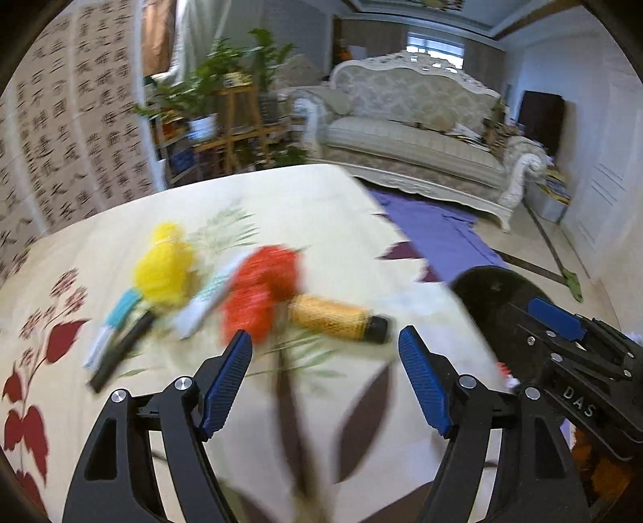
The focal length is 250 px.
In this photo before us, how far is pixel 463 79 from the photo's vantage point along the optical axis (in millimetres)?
1444

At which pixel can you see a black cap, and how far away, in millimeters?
(377, 330), 163 millimeters

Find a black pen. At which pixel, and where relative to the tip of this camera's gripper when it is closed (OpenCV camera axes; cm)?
[121,354], offset (-16.8, 3.4, 1.2)

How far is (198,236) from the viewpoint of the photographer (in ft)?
0.856

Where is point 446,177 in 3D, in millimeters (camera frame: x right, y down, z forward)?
(809, -620, 1416)

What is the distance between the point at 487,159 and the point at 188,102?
6.019 ft

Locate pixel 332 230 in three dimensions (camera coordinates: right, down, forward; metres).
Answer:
(0.009, -0.044, 0.270)

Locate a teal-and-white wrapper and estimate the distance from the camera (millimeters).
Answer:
[121, 310], 169 millimeters

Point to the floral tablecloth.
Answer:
(281, 209)

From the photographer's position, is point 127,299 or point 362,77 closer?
point 127,299

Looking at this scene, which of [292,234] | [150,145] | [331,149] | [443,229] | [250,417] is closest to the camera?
[250,417]

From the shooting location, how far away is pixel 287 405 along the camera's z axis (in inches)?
5.47

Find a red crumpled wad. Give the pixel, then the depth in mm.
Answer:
[261,293], 154 mm

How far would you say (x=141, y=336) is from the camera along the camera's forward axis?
0.162 metres

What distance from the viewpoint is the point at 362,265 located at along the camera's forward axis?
230 millimetres

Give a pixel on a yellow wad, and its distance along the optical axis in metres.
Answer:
[165, 269], 0.163 metres

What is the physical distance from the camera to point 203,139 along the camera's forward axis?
3.501 feet

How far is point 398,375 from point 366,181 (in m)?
1.788

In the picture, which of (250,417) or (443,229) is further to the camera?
(443,229)

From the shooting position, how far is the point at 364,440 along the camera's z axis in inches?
4.86

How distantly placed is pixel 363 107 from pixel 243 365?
89.20 inches

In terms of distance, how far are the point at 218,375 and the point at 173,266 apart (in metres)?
0.131

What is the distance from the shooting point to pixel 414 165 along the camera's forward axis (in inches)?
57.18
